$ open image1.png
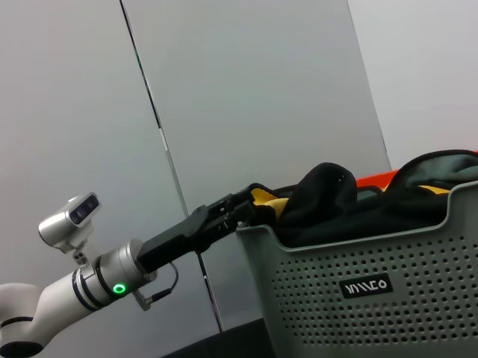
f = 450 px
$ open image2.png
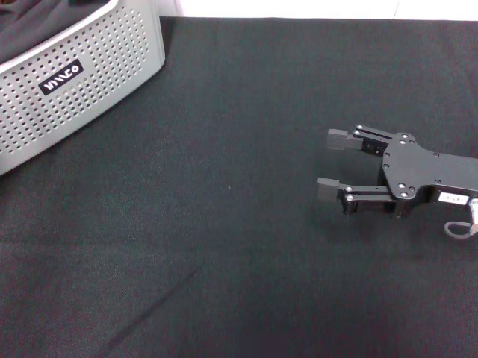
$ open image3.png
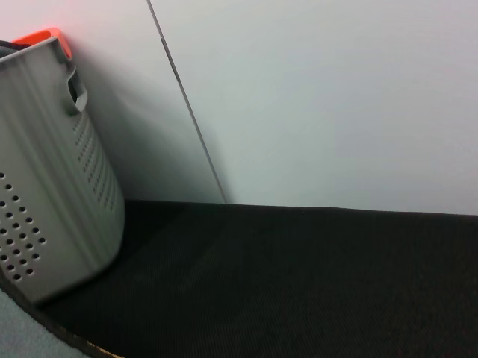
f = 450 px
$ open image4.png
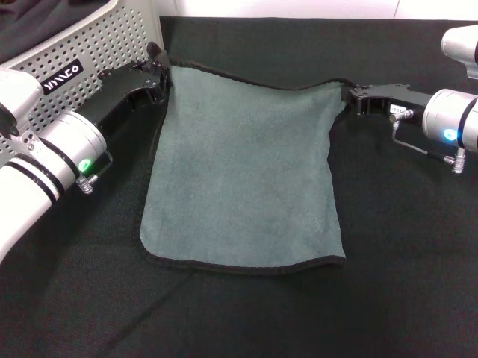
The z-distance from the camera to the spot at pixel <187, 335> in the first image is 723 mm.
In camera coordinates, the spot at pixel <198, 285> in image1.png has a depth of 728 mm.
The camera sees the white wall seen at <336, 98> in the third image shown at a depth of 421 mm.
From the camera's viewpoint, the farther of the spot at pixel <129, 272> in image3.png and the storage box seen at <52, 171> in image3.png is the spot at pixel <129, 272> in image3.png.
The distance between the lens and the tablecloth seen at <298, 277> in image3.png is 393 mm.
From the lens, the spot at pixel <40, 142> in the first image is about 691 mm away.
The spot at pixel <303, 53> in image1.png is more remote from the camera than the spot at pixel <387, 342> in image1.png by 273 mm.
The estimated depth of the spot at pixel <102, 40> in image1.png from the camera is 704 mm.
